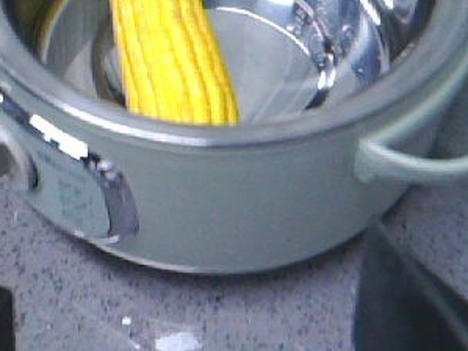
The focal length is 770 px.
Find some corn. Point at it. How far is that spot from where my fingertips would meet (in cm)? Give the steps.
Where the fingertips would meet: pixel (183, 307), depth ≈ 11.7 cm
Corn: pixel (174, 71), depth ≈ 35.2 cm
Forward = object depth - fingertip depth = 35.2 - 11.7 = 23.5 cm
Right of the fingertips ≈ 0.2 cm
Down from the fingertips ≈ -4.3 cm
Distance = sqrt(forward^2 + right^2 + down^2) = sqrt(23.5^2 + 0.2^2 + (-4.3)^2) = 23.9 cm
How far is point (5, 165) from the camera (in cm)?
34.0
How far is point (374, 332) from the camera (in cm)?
10.5
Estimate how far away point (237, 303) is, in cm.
38.7
